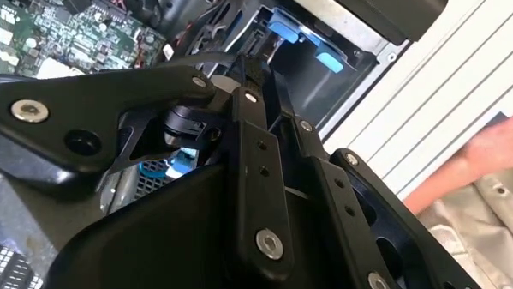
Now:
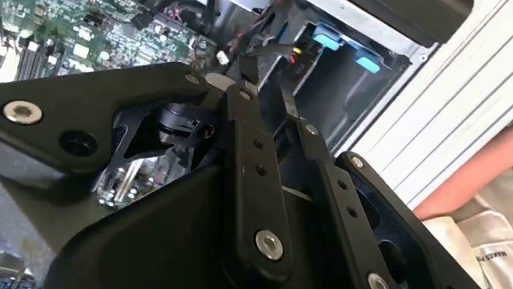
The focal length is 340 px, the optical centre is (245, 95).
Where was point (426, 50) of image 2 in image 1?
[396, 48]
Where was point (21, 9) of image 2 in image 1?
out of view
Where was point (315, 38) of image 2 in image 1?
[271, 27]
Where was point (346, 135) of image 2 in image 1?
hidden
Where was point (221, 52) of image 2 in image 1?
[168, 46]
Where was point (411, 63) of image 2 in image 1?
[378, 63]
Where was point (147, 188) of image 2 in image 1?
hidden
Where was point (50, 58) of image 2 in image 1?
out of view
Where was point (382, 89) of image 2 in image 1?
[344, 93]
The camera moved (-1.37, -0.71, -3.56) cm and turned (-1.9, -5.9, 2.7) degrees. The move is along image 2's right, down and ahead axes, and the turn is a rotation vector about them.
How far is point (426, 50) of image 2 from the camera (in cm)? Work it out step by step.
Same point in image 1: (396, 48)
Lens distortion: small
With the camera's turn undone = (396, 48) rotated by (1.9, 5.9, -2.7) degrees = (438, 25)
Disparity in y = 25 - 50 = -25 px
Pixels from centre = 25 - 95 = -70 px
Depth = (focal length · move down - pixels from centre · move ahead) / disparity = (340 · (-0.71) - (-70) · (-3.56)) / (-25) = (-241.4 - 249.2) / (-25) = -490.6 / (-25) = 19.6 cm
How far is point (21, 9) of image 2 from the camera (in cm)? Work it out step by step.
Same point in image 1: out of view, so can't triangulate
Estimated depth ≈ 32.6 cm
